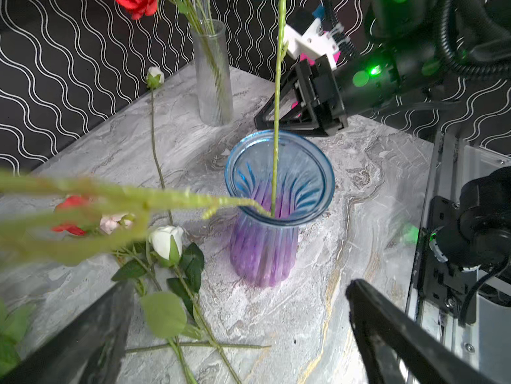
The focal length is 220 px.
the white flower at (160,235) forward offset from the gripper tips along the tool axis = 212mm
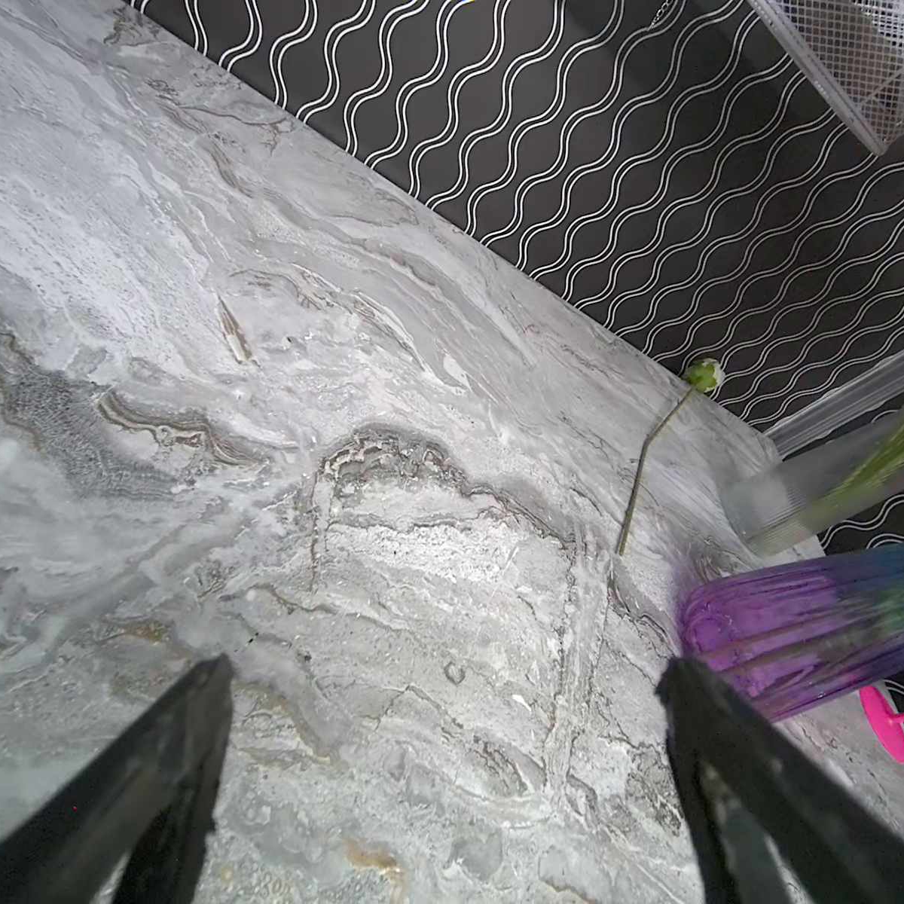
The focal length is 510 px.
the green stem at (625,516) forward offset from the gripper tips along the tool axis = 329mm
